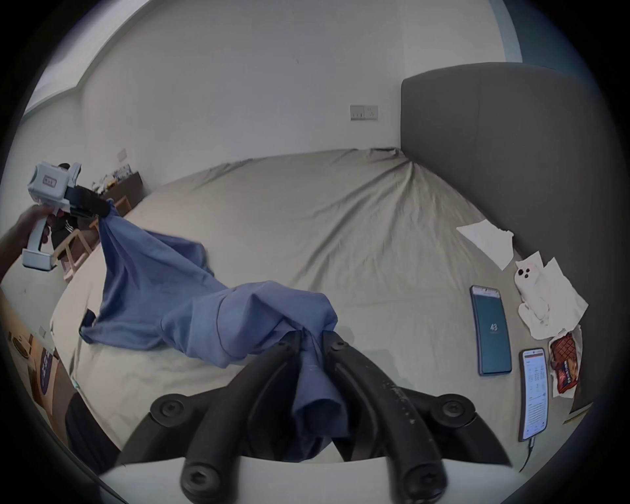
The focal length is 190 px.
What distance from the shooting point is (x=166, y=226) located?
0.573 metres

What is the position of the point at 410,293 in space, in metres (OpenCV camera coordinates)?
(0.158, 0.067, 0.277)

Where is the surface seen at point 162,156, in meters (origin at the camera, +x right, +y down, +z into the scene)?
(-1.275, -0.803, 1.072)

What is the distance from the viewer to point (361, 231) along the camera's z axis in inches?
16.22

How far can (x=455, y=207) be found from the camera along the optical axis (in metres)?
0.464

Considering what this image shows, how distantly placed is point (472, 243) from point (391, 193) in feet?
0.958

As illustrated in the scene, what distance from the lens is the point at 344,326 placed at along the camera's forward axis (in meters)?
0.252

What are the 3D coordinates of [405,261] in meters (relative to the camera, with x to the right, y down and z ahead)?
(0.174, 0.016, 0.330)

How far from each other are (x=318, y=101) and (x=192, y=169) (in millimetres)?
1068

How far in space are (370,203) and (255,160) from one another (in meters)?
0.970

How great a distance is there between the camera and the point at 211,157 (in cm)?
113.4

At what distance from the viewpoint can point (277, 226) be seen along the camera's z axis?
0.463 m

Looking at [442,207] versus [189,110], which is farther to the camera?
[189,110]

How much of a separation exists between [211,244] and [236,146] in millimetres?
1016

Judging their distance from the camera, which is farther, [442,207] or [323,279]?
[442,207]

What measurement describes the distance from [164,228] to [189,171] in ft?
3.110

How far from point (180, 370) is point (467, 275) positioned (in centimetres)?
52.8

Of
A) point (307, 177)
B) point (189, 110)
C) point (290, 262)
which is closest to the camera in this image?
point (290, 262)

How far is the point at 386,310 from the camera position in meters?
0.262

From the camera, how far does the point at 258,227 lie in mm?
470

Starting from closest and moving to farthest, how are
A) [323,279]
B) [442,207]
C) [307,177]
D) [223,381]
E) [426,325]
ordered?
[223,381] → [426,325] → [323,279] → [442,207] → [307,177]

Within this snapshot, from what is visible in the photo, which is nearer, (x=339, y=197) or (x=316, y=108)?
(x=339, y=197)

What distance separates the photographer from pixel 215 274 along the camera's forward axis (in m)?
0.357
